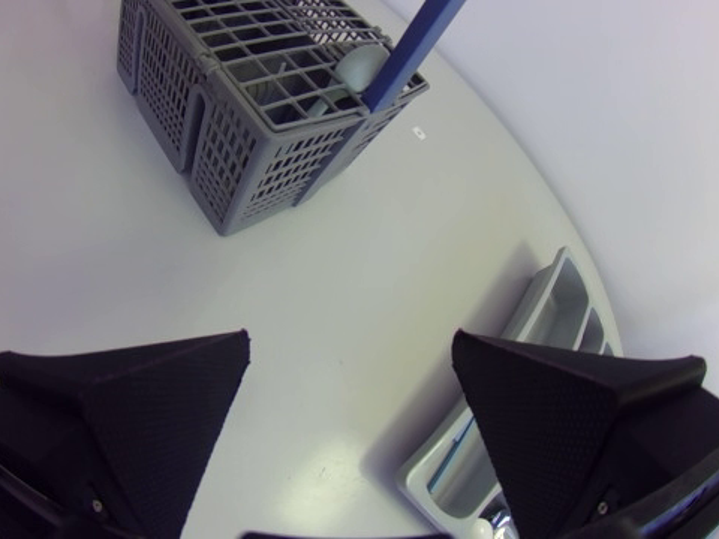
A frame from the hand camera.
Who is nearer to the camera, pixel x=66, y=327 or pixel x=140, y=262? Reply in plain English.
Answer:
Pixel x=66, y=327 is in front.
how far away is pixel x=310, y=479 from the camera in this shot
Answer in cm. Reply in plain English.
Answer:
It's about 20.2 centimeters away.
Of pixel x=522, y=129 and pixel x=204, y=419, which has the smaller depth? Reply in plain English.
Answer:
That's pixel x=204, y=419.
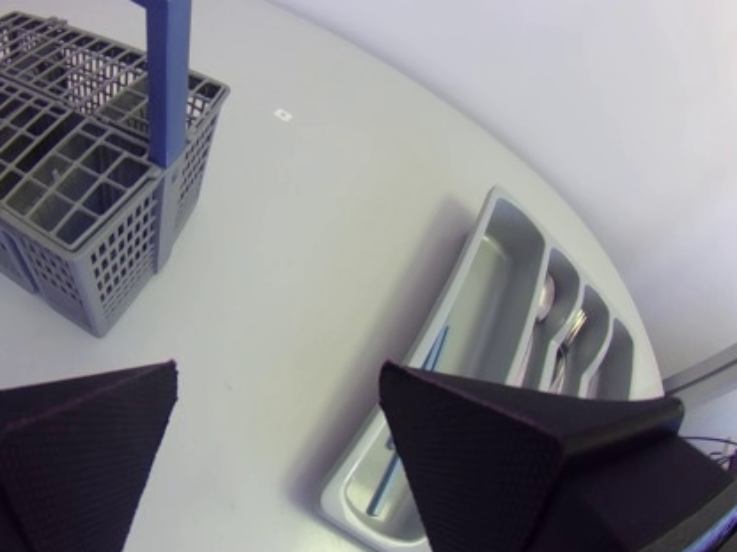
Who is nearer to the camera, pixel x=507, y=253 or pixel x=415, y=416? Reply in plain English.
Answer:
Pixel x=415, y=416 is in front.
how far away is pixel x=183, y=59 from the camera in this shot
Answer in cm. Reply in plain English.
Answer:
It's about 13.7 centimeters away.
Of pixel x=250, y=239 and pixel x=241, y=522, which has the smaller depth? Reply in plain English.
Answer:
That's pixel x=241, y=522.
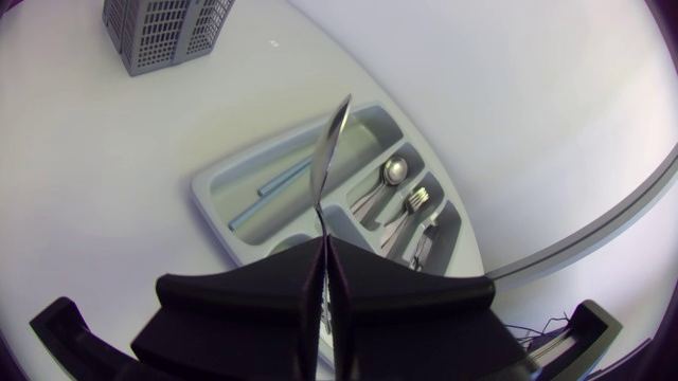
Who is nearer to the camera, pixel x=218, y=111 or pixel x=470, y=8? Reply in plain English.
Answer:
Pixel x=218, y=111 is in front.
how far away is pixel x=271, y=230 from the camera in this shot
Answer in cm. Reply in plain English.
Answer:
It's about 23.9 centimeters away.
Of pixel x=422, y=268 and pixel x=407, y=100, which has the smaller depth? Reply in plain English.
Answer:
That's pixel x=422, y=268.
